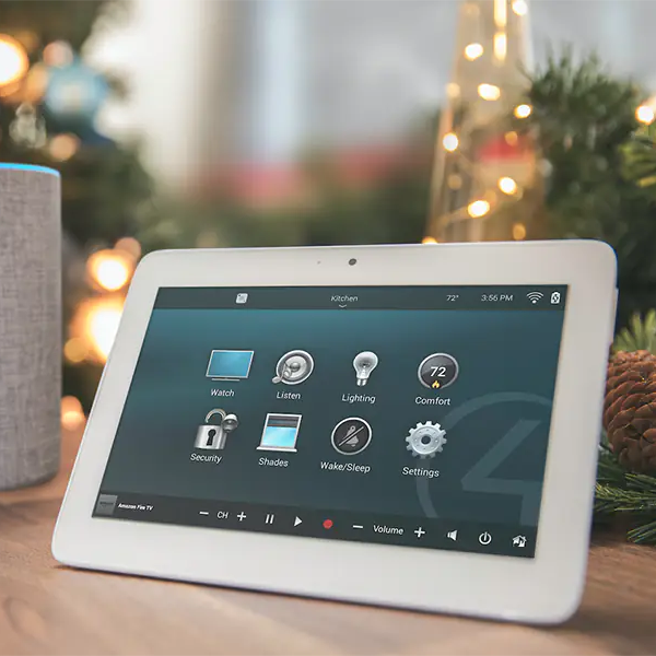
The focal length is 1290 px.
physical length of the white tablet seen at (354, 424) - 7.6 inches
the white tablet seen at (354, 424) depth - 19.0 inches
